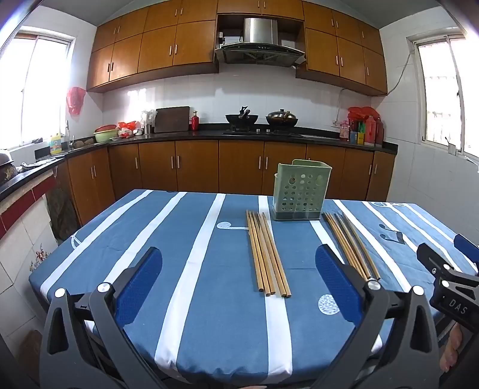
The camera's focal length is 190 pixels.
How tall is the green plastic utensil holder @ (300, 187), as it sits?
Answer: about 14.2 centimeters
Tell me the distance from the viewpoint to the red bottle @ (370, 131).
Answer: about 159.9 centimeters
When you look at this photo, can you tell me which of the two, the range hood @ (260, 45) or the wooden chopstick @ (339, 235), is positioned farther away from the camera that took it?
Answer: the range hood
